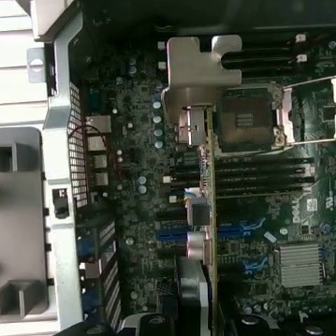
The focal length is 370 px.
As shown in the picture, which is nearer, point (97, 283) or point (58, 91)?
point (58, 91)

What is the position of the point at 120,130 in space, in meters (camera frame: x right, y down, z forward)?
(-0.050, -0.039, 0.392)

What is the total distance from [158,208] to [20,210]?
154mm

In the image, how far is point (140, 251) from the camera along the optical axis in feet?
1.281

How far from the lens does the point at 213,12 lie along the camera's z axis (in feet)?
1.134

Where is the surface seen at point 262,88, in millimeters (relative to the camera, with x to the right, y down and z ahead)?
(100, -84, 391)

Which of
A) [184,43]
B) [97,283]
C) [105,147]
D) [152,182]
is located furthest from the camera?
[152,182]

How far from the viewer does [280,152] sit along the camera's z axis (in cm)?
39.0

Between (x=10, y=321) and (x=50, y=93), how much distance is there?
0.285m

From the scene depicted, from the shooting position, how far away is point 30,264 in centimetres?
40.5

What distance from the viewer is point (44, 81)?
0.259 metres

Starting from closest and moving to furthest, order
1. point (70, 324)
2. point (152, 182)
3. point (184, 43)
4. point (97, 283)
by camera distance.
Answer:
point (184, 43) → point (70, 324) → point (97, 283) → point (152, 182)

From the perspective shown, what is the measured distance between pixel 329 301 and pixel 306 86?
9.18 inches

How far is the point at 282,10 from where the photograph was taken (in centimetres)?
34.5

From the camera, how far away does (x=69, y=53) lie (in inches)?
10.51

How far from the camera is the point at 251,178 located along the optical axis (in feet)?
1.274

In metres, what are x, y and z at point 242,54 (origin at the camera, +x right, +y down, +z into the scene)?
(0.079, -0.119, 0.390)

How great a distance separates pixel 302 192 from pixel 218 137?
0.106 m

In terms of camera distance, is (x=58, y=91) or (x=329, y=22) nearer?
(x=58, y=91)

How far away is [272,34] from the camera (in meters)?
0.390

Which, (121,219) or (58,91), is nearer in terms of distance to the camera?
(58,91)

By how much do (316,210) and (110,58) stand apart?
0.273 m

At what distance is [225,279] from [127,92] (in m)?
0.225
